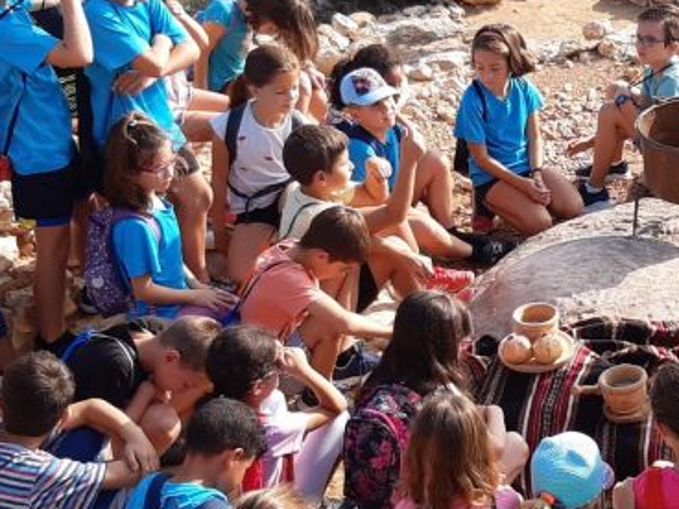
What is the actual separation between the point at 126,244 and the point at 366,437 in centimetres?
147

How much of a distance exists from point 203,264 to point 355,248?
1.06m

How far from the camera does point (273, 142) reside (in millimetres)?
5818

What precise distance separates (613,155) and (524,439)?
2.71 meters

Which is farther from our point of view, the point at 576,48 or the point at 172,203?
the point at 576,48

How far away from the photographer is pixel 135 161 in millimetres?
5204

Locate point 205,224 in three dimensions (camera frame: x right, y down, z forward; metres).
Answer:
(-0.52, -0.12, 5.82)

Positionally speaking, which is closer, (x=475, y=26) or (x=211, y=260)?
(x=211, y=260)

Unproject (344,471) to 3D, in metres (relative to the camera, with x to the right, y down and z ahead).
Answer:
(0.02, 0.69, 4.52)

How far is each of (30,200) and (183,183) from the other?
58cm

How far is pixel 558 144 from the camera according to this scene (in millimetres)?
8067

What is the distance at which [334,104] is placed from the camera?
6190 millimetres

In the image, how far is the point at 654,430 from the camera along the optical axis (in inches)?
164

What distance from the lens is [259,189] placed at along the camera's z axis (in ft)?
19.3

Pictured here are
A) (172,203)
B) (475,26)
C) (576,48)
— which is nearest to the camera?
(172,203)

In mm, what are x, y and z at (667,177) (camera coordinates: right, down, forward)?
(1230, -293, 5165)

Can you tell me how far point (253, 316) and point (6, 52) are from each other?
1319 mm

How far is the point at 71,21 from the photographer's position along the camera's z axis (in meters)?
5.32

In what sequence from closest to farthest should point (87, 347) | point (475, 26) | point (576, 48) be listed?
1. point (87, 347)
2. point (576, 48)
3. point (475, 26)

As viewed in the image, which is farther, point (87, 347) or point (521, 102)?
point (521, 102)

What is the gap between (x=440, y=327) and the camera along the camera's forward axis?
14.0 ft

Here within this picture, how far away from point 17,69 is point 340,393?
5.42ft

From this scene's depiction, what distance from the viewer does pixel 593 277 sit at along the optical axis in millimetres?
5249
